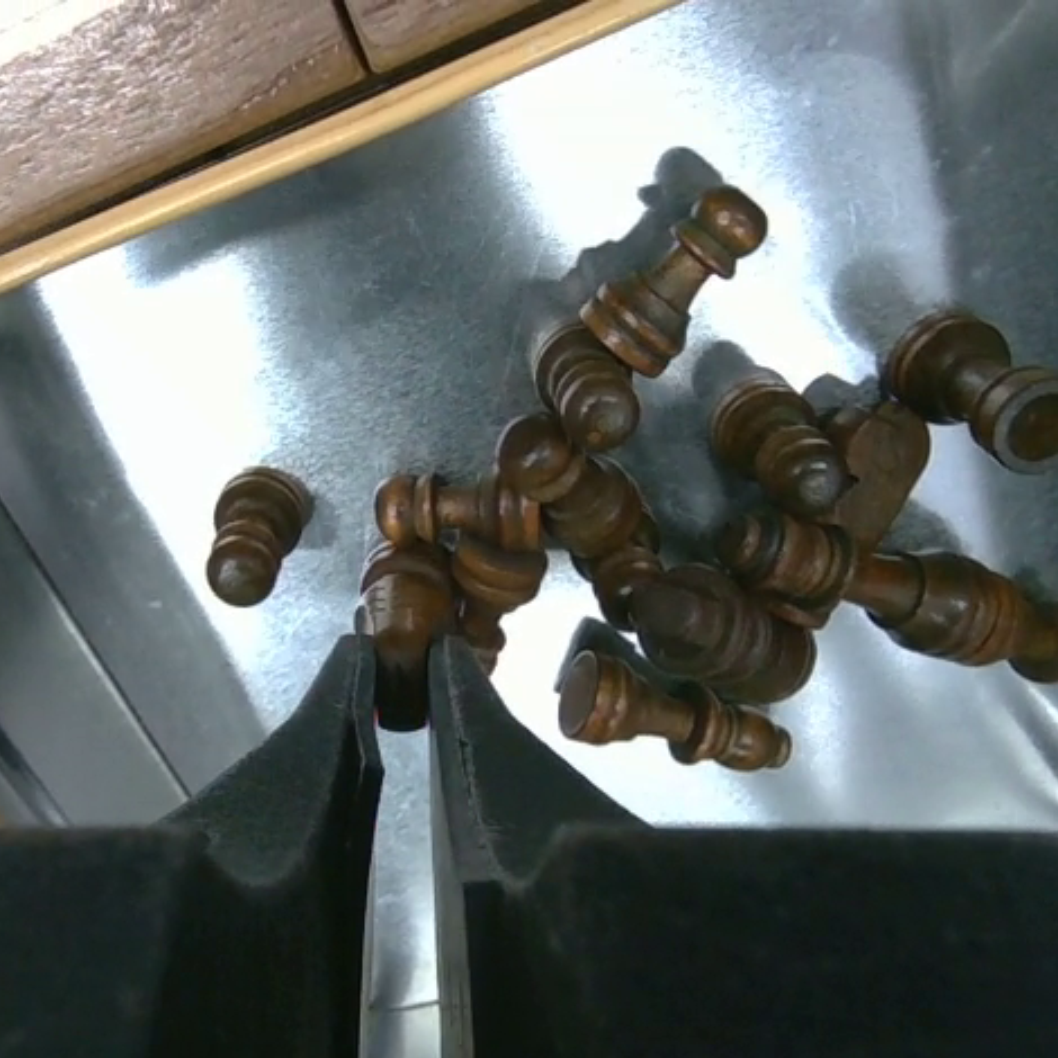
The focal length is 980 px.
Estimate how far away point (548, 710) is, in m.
0.19
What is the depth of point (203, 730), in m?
0.20
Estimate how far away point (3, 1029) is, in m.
0.03
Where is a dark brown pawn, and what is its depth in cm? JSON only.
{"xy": [638, 305], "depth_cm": 14.3}
